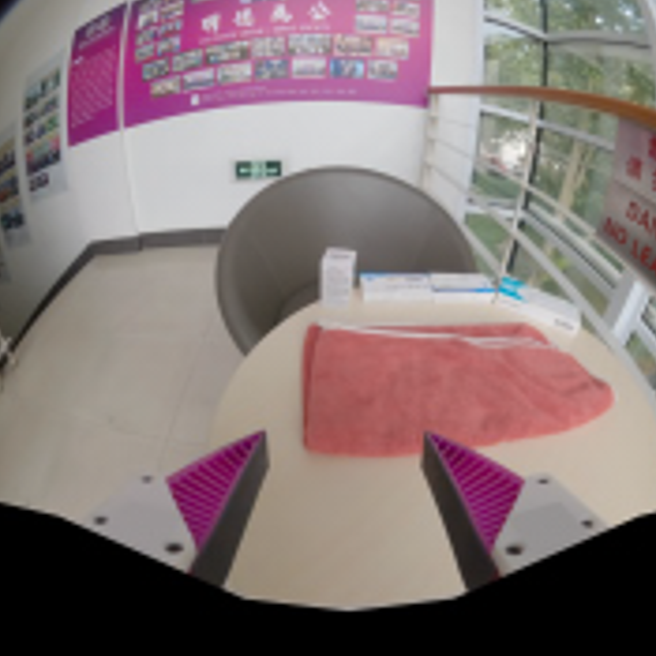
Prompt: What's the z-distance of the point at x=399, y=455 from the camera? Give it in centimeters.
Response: about 28.7 cm

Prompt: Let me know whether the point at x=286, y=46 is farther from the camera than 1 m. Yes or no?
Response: yes

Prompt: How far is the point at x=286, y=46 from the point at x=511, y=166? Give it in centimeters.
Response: about 186.9 cm

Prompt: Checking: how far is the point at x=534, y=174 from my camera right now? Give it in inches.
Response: about 79.0 in

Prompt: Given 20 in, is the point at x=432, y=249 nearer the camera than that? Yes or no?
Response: no

